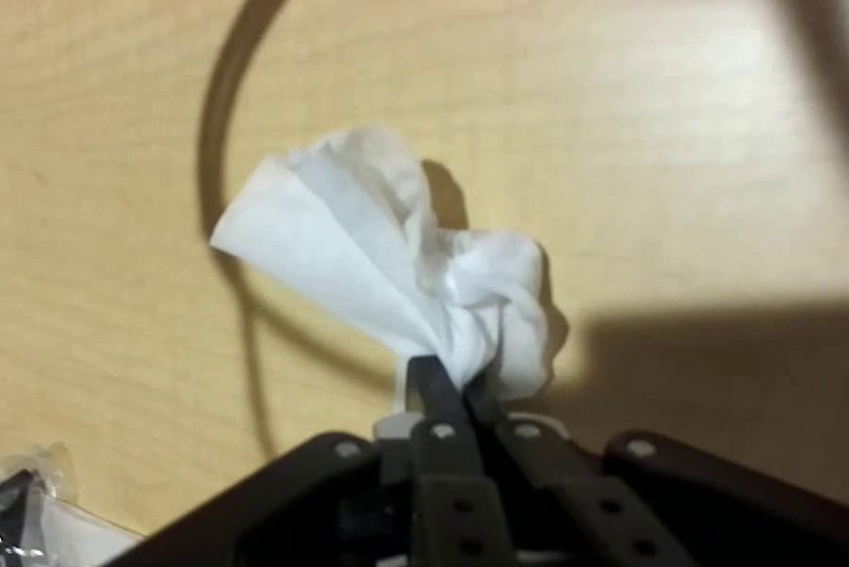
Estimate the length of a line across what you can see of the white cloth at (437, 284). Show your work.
Actual size ~ 8.2 cm
Edges: (262, 162), (550, 363)
Size in the image = sqrt((550 - 262)**2 + (363 - 162)**2) = 351 px
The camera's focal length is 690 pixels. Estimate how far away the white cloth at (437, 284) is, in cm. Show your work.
Depth = focal length * actual size / size in the image = 690 * 8.2 / 351 = 16.1 cm
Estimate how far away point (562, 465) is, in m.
0.117
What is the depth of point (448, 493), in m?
0.101
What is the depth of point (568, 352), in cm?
16.3
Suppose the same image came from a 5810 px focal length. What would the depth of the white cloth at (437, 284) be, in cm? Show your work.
Depth = focal length * actual size / size in the image = 5810 * 8.2 / 351 = 135.7 cm
